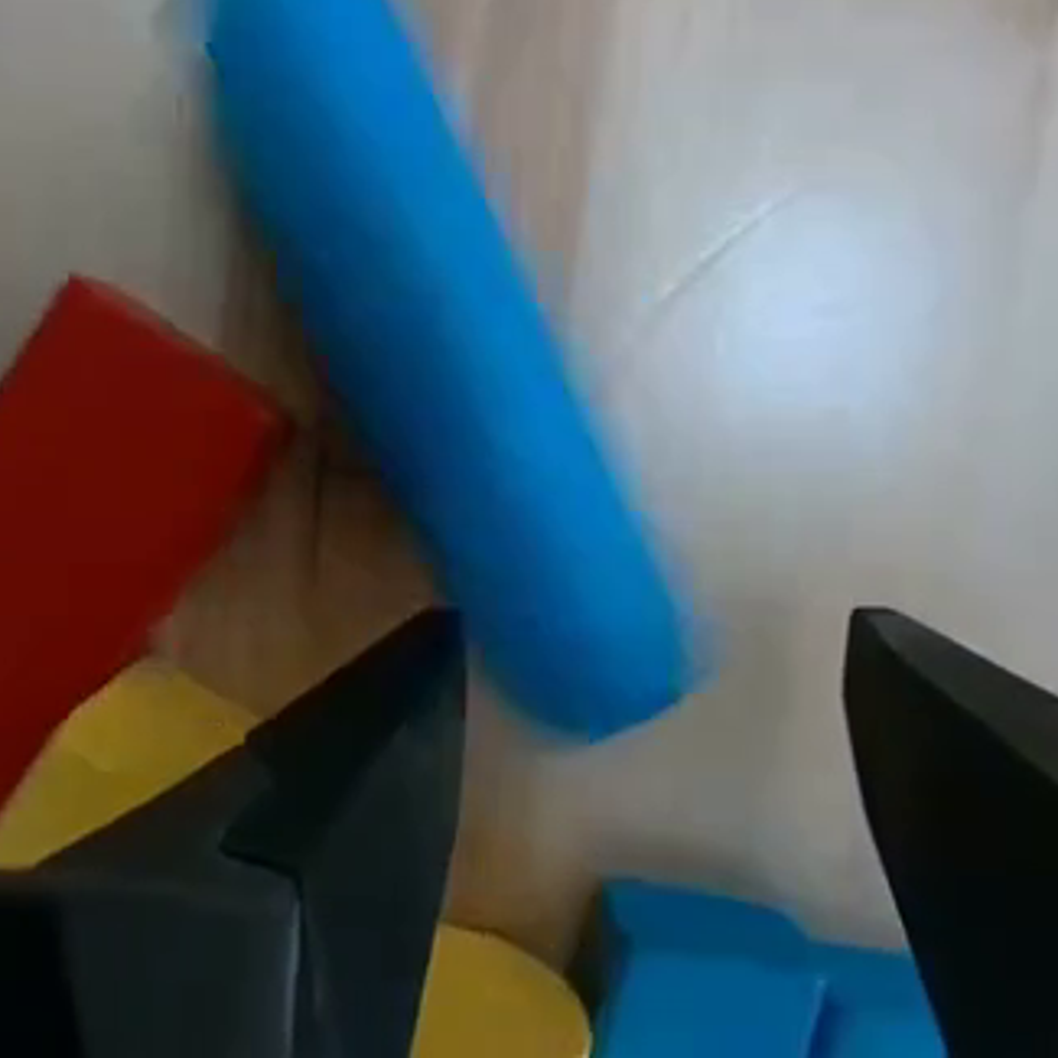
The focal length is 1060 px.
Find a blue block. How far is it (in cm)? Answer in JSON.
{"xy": [444, 434], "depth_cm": 10.5}
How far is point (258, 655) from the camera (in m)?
0.119
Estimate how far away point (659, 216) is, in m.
0.119
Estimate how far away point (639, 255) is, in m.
0.119
